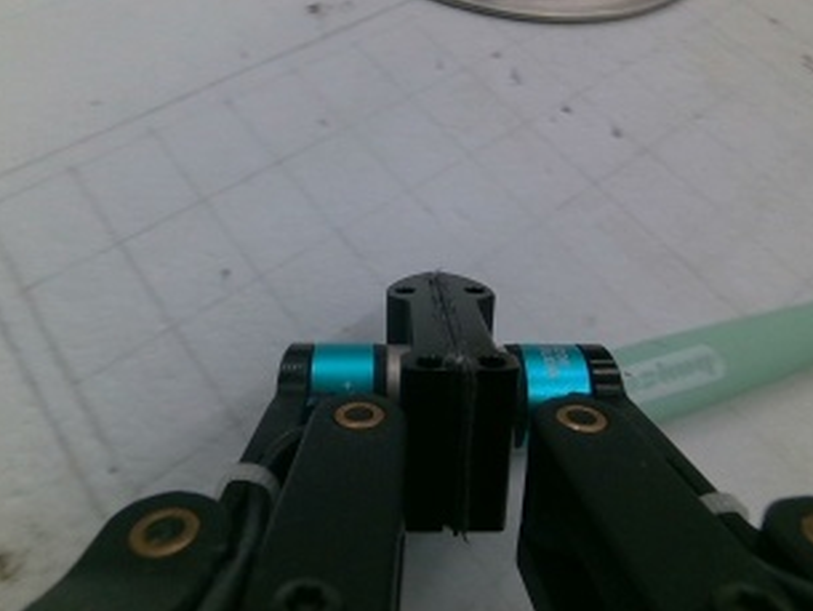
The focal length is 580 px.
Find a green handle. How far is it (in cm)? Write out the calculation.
Pixel: (774, 348)
Endpoints: (777, 311), (792, 373)
Span in pixels = √((792 - 777)² + (373 - 311)²) = 64 px
Physical span ≈ 1.4 cm
Depth = focal length · physical span / span in pixels = 580 · 1.4 / 64 = 12.7 cm
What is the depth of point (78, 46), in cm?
15.0
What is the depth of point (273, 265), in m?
0.123
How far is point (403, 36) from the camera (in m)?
0.162
